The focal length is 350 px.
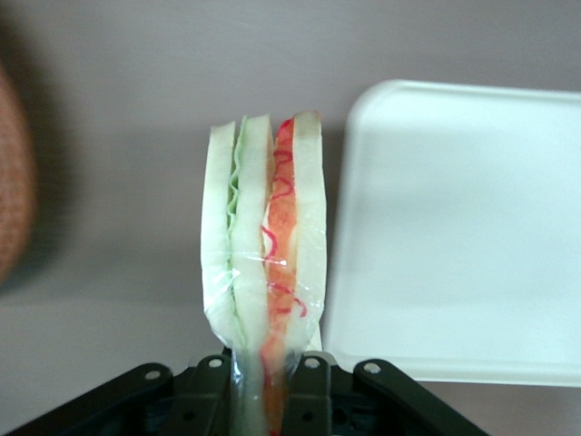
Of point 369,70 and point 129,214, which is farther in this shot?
point 129,214

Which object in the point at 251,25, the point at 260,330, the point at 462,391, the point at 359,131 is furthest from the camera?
the point at 462,391

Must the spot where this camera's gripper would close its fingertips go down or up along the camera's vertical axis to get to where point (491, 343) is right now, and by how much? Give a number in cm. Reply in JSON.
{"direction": "down", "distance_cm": 6.4}

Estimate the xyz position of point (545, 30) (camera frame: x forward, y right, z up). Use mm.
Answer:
(237, 170, 130)

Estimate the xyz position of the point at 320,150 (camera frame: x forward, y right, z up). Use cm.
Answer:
(15.4, 1.2, 3.2)

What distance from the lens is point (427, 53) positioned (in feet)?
0.790

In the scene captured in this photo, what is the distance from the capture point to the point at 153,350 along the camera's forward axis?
337 millimetres

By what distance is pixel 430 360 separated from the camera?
0.342 m

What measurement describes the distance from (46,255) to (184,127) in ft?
0.542

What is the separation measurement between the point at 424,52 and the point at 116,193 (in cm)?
25.0

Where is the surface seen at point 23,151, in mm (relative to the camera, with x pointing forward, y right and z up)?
(210, -162, 43)

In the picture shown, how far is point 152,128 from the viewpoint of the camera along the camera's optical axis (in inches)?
10.11

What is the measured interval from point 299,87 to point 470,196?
0.523ft

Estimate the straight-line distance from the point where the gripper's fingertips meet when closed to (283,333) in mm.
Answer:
45

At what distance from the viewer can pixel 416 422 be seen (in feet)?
0.294

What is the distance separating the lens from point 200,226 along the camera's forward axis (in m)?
0.288

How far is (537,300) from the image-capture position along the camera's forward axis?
31.8cm

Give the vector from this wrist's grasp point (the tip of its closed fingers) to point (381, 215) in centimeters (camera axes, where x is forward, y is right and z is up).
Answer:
(12.2, 8.4, 5.8)

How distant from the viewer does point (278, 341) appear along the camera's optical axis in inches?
4.72

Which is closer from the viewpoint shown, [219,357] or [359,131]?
[219,357]

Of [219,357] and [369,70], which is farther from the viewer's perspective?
[369,70]

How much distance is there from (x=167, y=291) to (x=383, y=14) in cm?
27.4

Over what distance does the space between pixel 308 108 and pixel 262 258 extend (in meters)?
0.157

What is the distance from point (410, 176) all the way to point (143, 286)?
243mm

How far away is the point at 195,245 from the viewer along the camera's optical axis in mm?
294

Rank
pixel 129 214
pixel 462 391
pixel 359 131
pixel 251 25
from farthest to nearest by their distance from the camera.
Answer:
pixel 462 391 → pixel 129 214 → pixel 359 131 → pixel 251 25

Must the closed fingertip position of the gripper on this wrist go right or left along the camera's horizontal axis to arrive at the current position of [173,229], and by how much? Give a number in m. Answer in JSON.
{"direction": "left", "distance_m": 0.086}
